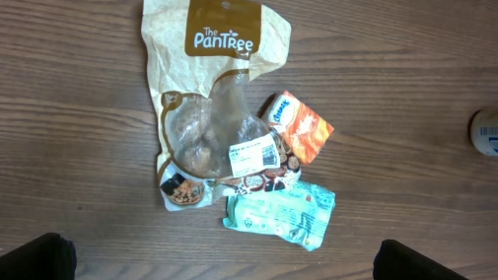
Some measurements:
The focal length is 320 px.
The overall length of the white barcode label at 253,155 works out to 4.6 centimetres.
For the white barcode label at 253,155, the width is 3.1 centimetres.
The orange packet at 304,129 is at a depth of 35.0 centimetres.
